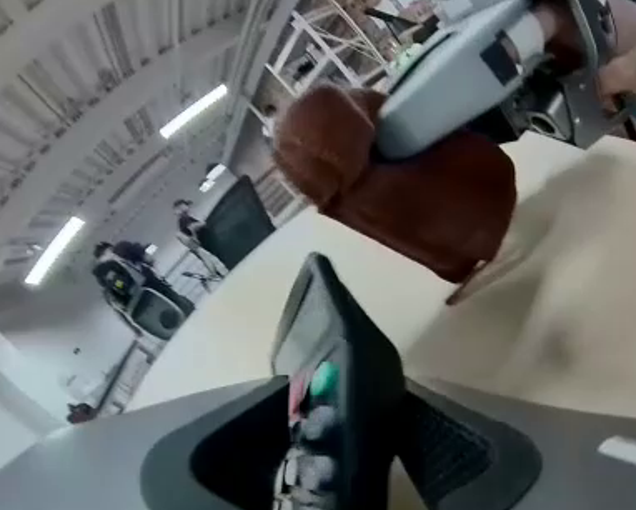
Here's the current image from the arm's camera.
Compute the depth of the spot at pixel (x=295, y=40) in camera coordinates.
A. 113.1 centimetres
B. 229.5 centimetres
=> B.
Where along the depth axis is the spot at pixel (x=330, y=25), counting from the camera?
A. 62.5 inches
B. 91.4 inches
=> B.
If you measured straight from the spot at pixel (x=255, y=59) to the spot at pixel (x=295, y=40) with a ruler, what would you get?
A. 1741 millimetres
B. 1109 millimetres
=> A.
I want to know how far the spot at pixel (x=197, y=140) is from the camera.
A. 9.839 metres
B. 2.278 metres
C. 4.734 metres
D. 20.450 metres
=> C.
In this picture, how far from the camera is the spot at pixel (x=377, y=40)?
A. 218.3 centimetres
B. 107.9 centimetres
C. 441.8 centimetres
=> A.
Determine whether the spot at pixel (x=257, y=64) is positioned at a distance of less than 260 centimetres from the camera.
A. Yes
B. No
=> B.
